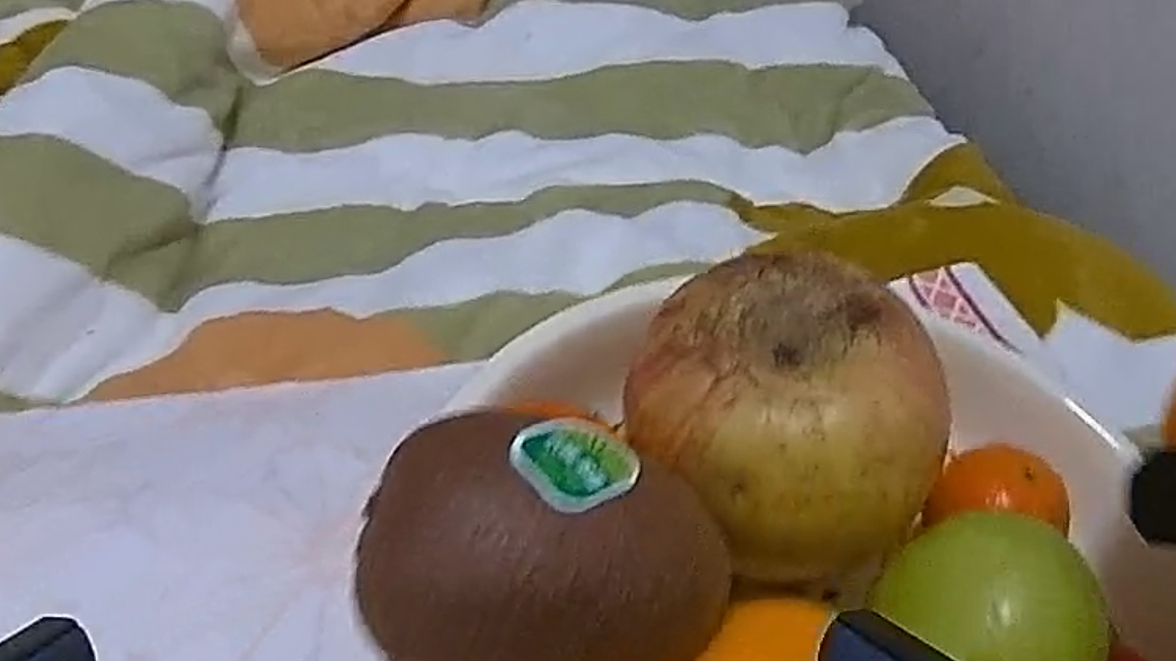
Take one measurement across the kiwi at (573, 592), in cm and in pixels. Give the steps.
Real size ≈ 6.2 cm
Opposite edges: (366, 518), (707, 640)
Size in the image = √((707 - 366)² + (640 - 518)²) = 362 px
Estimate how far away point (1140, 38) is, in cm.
73.6
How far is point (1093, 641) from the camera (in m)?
0.21
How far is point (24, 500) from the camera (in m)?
0.26
